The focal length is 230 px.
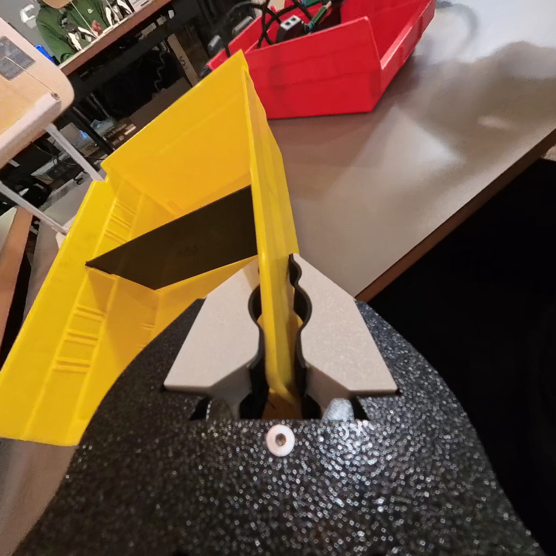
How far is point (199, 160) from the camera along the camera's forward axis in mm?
286

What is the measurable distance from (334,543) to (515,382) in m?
0.276

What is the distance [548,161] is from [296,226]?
31.2 cm

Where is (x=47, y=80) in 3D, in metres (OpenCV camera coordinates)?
(-0.403, -0.346, 0.408)

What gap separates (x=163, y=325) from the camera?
257 millimetres

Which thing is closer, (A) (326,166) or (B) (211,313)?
(B) (211,313)

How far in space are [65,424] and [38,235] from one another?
60.8cm

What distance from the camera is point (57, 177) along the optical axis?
3.015 meters

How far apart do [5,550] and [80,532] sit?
0.328 m

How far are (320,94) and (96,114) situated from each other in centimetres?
251.2

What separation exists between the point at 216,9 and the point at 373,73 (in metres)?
4.276

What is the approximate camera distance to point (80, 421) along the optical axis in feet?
0.597

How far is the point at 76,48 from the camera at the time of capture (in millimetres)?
1467

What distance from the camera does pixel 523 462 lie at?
0.192 metres

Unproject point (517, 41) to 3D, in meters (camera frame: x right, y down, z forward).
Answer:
(0.311, -0.308, 0.304)

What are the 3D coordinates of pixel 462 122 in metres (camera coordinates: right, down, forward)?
(0.210, -0.178, 0.268)

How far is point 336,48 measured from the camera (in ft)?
0.949

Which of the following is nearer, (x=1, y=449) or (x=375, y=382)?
(x=375, y=382)

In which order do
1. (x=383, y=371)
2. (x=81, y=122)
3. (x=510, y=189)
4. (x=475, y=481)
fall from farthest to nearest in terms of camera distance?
(x=81, y=122) > (x=510, y=189) > (x=383, y=371) > (x=475, y=481)

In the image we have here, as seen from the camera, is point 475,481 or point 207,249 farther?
point 207,249

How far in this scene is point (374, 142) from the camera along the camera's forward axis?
0.304 metres

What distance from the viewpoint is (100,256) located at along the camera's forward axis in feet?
0.707

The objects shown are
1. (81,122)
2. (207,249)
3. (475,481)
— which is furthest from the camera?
(81,122)
